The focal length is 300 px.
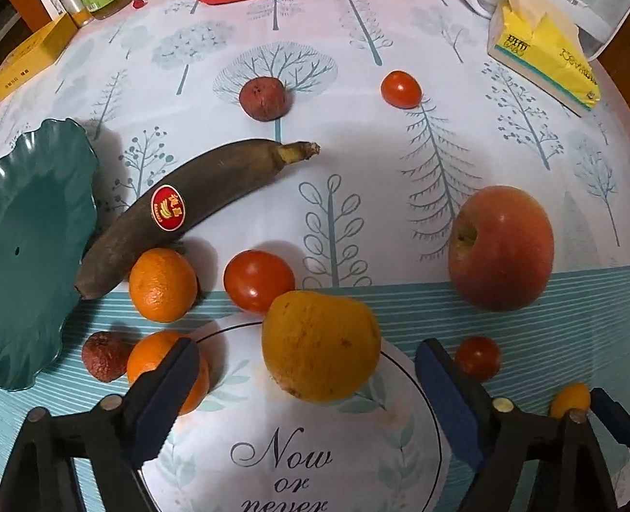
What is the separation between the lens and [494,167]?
0.614 ft

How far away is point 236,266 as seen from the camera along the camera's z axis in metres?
0.143

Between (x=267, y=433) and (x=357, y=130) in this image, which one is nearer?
(x=267, y=433)

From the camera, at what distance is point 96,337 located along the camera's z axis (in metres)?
0.136

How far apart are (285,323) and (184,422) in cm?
10.2

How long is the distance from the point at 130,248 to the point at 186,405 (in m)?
0.087

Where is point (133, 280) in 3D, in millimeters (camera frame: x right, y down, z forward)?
(-94, 12, 134)

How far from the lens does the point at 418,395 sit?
5.93 inches

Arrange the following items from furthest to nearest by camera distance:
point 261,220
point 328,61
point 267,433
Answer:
point 328,61 > point 261,220 > point 267,433

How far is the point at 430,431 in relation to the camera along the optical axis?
0.476 ft

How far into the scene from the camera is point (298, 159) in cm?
14.2

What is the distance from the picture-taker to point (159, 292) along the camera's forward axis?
0.132m

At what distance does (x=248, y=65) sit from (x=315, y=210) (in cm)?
14.8

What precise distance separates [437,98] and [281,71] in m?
0.128

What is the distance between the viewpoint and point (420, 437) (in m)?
0.144

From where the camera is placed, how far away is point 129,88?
0.207 metres

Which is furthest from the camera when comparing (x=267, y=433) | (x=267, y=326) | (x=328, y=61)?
(x=328, y=61)

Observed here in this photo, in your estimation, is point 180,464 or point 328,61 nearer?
point 180,464

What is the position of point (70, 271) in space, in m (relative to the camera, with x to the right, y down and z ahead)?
(-0.161, 0.010, 0.148)

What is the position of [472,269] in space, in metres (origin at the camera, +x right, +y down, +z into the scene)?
(0.075, 0.006, 0.128)

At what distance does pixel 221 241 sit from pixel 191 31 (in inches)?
9.66

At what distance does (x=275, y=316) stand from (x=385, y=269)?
7.6cm

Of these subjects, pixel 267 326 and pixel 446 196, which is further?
pixel 446 196
